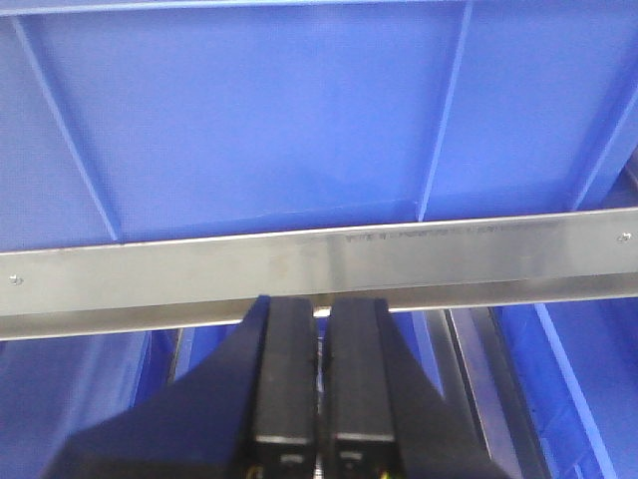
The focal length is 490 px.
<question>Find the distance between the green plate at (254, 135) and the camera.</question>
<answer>I don't see a green plate.</answer>
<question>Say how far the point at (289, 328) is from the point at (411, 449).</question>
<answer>Around 39 millimetres.</answer>
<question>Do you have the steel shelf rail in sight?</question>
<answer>Yes.</answer>
